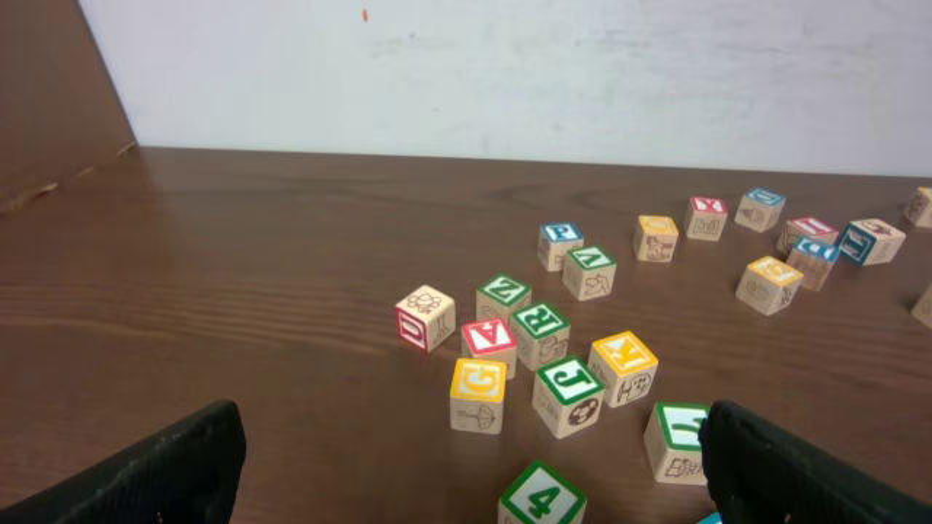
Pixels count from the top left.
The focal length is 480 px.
Checking alignment with the wooden block at column 568, row 384: does the arm go left or right? Answer: right
How far are you from the small cube at column 476, row 390? Measure from the fingertips. Answer in cm. Just the number. Answer: 17.4
Advance the TCP 7 centimeters along its approach direction: would it remain short of the wooden block at column 568, row 384? Answer: Yes
